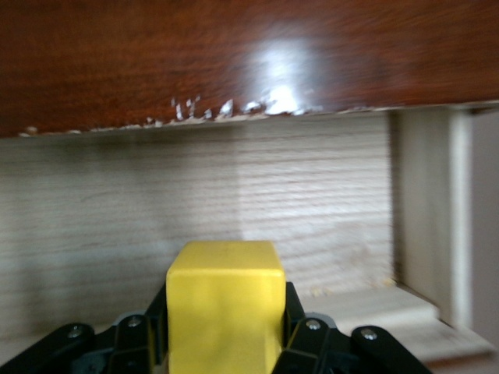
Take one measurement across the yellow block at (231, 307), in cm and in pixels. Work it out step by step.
Real span ≈ 5.1 cm
Endpoints: (167, 307), (284, 307)
Span in the image = 284 − 167 = 117 px
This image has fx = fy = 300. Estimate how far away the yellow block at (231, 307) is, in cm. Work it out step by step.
Distance from the camera = focal length × real span ÷ span in the image = 300 × 5.1 ÷ 117 = 13.1 cm
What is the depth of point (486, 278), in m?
0.28
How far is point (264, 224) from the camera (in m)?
0.22
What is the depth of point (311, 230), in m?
0.23
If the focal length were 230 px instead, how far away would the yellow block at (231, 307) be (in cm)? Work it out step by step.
Distance from the camera = focal length × real span ÷ span in the image = 230 × 5.1 ÷ 117 = 10.0 cm
